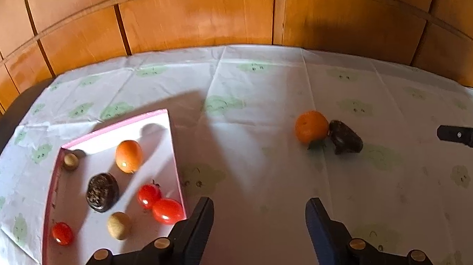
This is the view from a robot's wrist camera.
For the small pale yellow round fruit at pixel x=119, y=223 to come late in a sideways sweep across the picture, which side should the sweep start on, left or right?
right
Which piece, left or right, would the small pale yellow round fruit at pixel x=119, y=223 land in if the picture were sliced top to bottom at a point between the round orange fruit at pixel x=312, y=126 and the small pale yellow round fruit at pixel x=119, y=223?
left
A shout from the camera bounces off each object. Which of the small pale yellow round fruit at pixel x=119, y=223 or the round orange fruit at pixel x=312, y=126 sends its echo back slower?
the round orange fruit
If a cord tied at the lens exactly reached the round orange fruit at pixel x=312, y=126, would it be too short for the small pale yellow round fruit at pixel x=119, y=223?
no
